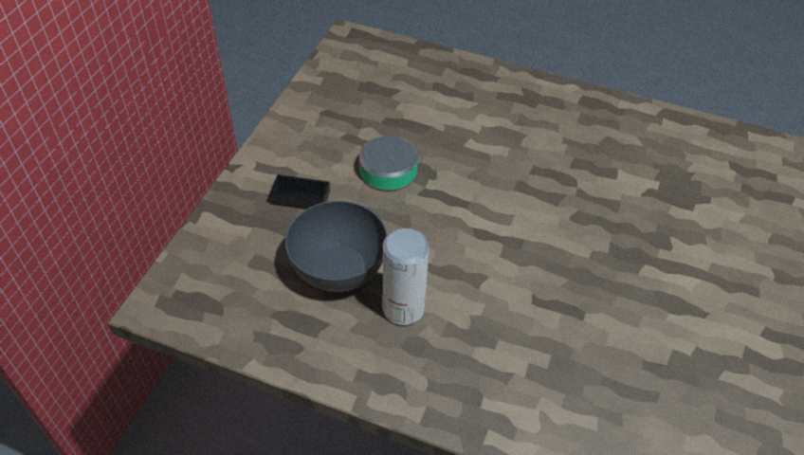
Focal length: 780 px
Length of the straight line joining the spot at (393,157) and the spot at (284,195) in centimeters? 16.5 cm
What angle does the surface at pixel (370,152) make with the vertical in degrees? 90 degrees
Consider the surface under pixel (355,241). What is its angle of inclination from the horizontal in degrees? 46 degrees
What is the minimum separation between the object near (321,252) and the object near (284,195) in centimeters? 4.5 cm
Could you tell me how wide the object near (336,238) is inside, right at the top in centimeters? 12.6 cm
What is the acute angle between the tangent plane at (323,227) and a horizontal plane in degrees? 60 degrees
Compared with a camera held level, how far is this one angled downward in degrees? 50 degrees
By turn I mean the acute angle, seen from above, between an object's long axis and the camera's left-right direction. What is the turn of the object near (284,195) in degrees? 10 degrees
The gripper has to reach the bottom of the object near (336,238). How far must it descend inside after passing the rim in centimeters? 5.9 cm
